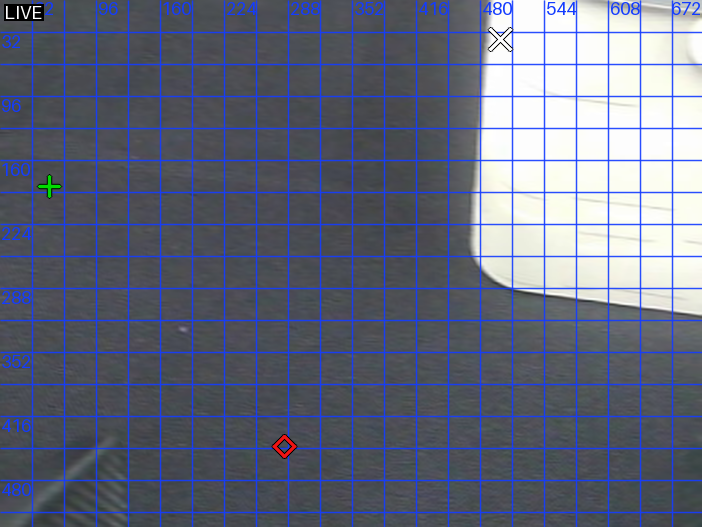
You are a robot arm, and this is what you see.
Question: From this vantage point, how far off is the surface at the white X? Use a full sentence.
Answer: The surface at the white X lies at roughly 33.6 cm from the camera.

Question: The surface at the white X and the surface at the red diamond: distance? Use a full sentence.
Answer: The distance from the surface at the white X to the surface at the red diamond is 20.9 cm.

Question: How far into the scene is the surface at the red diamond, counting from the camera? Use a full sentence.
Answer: The surface at the red diamond lies at roughly 39.1 cm from the camera.

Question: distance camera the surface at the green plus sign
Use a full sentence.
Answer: The z-distance from the camera to the surface at the green plus sign is 50.4 cm.

